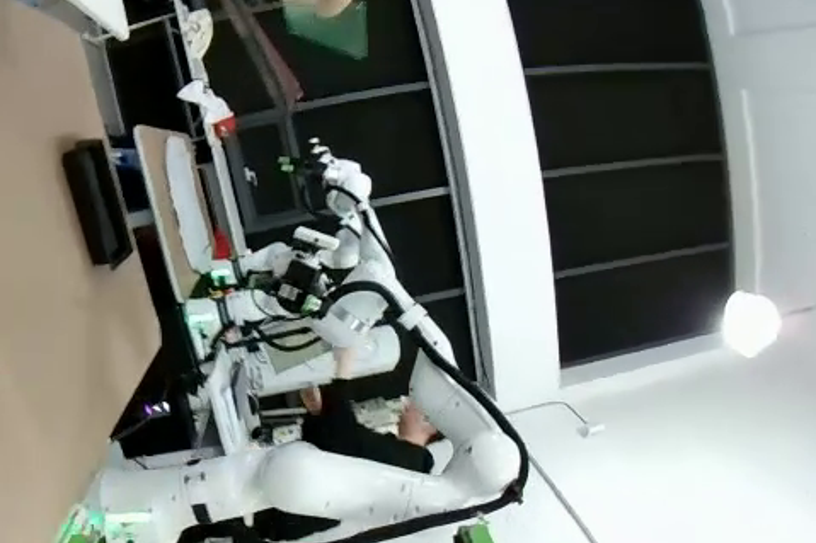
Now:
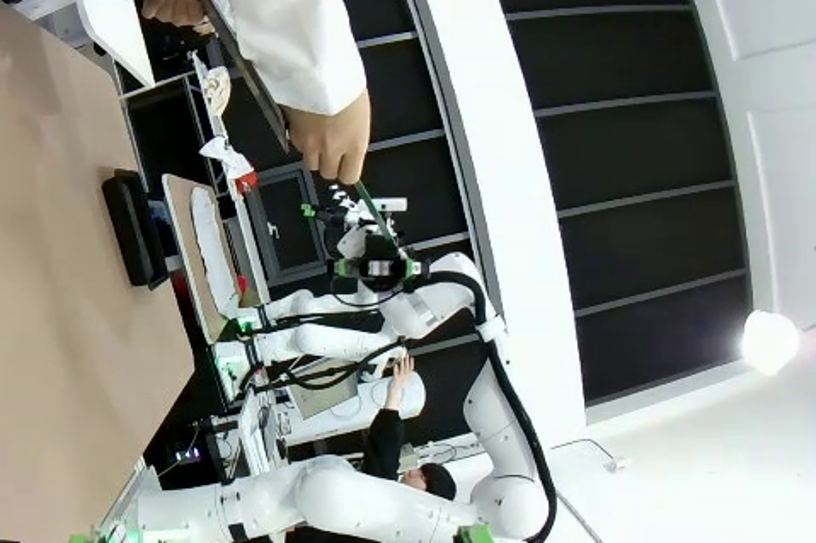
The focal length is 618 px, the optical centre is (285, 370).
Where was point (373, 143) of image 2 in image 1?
[356, 92]
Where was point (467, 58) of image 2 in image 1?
[458, 12]
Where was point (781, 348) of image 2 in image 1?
[761, 331]
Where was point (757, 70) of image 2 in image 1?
[755, 47]
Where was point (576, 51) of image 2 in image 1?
[571, 13]
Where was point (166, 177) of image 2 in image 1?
[138, 129]
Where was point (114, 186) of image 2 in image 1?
[75, 159]
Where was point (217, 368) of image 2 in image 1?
[187, 326]
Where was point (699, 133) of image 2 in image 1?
[691, 103]
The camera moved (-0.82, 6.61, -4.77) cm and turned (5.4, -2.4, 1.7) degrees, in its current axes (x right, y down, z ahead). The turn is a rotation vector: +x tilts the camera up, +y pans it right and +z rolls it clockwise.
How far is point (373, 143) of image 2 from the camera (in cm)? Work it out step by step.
In image 1: (356, 92)
Lens distortion: too large to triangulate
Depth ≈ 477.8 cm
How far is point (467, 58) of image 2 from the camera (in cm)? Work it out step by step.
In image 1: (458, 12)
Lens distortion: too large to triangulate
Depth ≈ 425.1 cm
